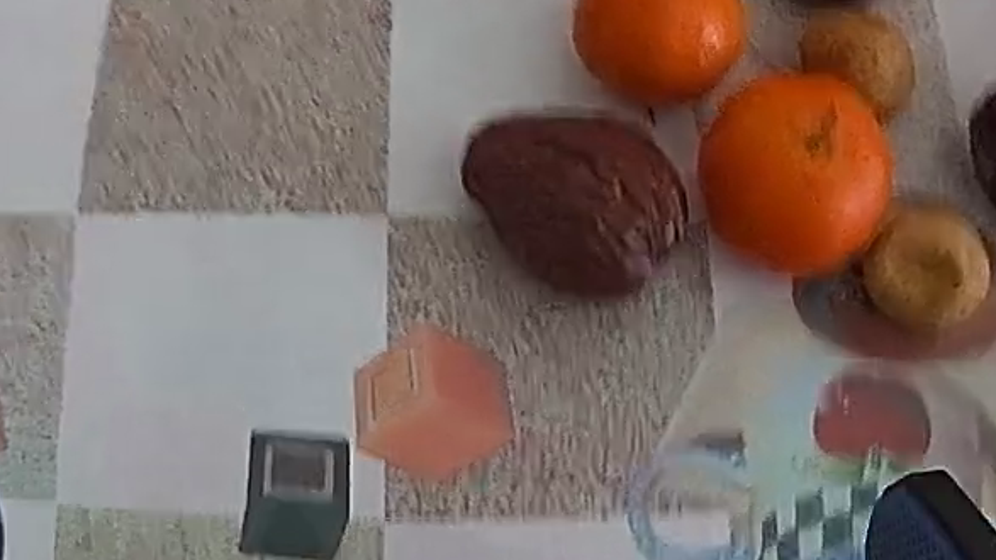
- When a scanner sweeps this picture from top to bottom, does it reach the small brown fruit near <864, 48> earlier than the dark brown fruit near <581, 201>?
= yes
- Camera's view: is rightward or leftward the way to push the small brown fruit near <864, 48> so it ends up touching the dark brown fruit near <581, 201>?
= leftward
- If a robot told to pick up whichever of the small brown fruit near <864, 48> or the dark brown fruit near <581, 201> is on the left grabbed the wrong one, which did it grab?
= the small brown fruit
